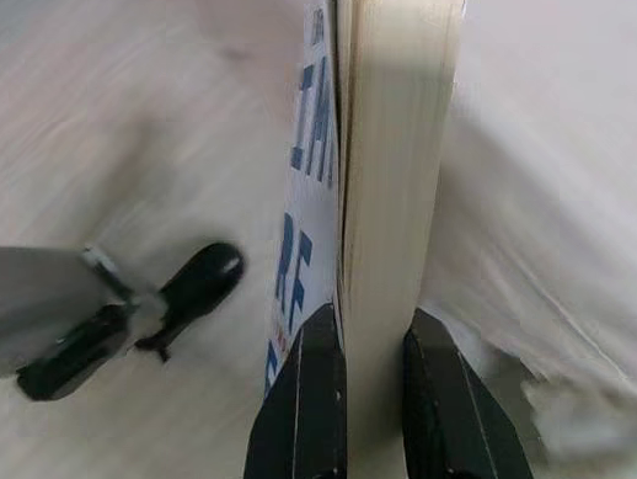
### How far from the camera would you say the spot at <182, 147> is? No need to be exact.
69 centimeters.

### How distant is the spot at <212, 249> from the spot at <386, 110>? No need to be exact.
60 centimeters.

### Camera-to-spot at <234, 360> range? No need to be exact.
66 centimeters.

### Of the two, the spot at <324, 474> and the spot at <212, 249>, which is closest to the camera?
The spot at <324, 474>.

